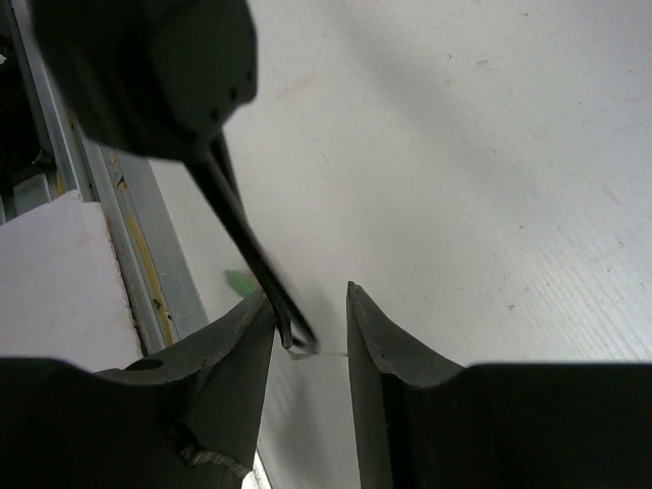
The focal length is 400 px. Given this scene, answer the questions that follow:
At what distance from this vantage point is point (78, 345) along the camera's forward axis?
20.8cm

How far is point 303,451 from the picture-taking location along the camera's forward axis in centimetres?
17.8

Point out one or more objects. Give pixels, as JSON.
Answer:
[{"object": "cord", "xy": [242, 234]}]

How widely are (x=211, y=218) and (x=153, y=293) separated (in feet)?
0.169

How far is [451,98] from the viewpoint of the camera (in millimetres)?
229

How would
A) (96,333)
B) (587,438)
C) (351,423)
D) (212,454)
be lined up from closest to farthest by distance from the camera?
(587,438) → (212,454) → (351,423) → (96,333)

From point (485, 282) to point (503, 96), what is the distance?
111 mm

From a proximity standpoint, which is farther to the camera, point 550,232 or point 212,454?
point 550,232

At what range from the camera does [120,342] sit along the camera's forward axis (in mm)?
206

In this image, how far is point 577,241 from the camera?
19.3cm

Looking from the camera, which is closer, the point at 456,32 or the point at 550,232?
the point at 550,232

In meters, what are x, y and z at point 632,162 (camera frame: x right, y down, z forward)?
(0.157, -0.045, 0.203)

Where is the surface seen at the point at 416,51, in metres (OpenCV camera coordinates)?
(0.055, -0.122, 0.243)

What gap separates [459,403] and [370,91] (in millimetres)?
226

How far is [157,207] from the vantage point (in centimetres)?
23.1

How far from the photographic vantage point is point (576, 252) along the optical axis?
0.192 metres

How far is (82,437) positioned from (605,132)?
10.11 inches

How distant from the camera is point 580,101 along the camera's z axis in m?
0.218
